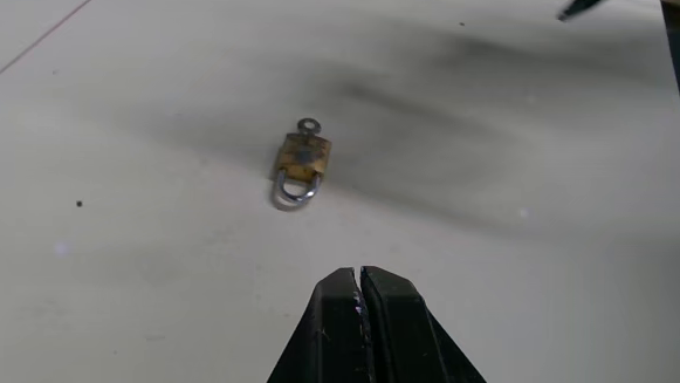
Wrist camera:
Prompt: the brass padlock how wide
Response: 2.3 cm

